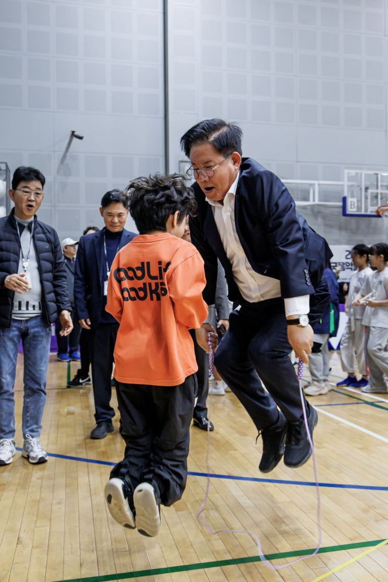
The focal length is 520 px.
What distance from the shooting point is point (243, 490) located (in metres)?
2.89

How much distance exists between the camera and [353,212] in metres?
10.3

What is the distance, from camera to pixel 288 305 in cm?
220

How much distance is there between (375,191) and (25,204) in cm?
861

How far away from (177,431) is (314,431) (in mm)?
2349

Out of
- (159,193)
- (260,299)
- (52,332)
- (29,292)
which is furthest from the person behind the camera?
(52,332)

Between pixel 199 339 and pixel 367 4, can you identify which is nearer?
pixel 199 339

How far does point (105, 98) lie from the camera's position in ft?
31.1

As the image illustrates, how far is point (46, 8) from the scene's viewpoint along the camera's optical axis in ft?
30.2

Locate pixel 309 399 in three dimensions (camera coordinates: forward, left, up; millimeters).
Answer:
(5406, -1206, -1130)

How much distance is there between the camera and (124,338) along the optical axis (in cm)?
207

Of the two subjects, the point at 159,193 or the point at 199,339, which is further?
the point at 199,339

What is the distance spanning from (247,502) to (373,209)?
29.0ft

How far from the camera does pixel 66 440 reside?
3885 millimetres

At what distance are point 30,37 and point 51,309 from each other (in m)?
7.69

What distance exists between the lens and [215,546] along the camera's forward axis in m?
2.23

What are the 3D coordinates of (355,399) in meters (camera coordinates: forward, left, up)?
(5.32, -1.66, -1.12)

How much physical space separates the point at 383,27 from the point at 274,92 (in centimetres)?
286

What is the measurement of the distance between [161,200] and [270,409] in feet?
3.82

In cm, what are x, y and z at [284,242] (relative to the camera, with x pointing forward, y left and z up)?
(222, -39, 21)

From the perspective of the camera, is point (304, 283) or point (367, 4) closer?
point (304, 283)

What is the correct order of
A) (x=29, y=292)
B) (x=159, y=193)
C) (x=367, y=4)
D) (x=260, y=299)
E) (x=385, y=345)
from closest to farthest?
(x=159, y=193), (x=260, y=299), (x=29, y=292), (x=385, y=345), (x=367, y=4)

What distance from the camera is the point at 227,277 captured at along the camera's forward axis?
260cm
